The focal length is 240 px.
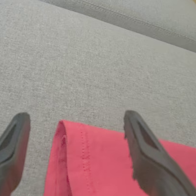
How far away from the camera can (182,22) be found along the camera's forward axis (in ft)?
2.15

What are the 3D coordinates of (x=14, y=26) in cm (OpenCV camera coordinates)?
(-10.4, -9.0, 28.8)

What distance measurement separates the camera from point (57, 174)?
171 millimetres

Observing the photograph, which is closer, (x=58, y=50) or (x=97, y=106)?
(x=97, y=106)

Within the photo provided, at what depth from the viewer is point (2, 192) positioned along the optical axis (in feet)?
0.23

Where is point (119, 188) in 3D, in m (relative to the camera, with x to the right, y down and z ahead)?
(0.014, 0.061, 0.163)

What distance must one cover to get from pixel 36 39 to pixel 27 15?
64 millimetres

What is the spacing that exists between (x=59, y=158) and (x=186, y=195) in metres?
0.12

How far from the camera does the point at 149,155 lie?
82mm

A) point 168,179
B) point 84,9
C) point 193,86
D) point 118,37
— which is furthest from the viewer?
point 84,9

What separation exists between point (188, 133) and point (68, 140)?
14.6 centimetres

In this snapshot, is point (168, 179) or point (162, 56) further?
point (162, 56)

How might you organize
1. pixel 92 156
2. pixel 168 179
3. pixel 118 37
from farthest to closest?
pixel 118 37 → pixel 92 156 → pixel 168 179

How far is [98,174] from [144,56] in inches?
8.99

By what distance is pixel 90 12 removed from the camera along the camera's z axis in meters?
0.56

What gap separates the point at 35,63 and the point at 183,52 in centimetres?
29.2

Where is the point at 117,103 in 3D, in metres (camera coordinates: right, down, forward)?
(0.020, 0.006, 0.251)

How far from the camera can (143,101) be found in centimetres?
27.1

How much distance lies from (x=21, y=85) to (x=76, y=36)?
13.5 centimetres

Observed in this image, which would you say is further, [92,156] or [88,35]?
[88,35]

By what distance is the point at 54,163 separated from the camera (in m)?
0.18

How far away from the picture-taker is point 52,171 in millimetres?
172

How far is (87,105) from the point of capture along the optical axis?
0.768 ft
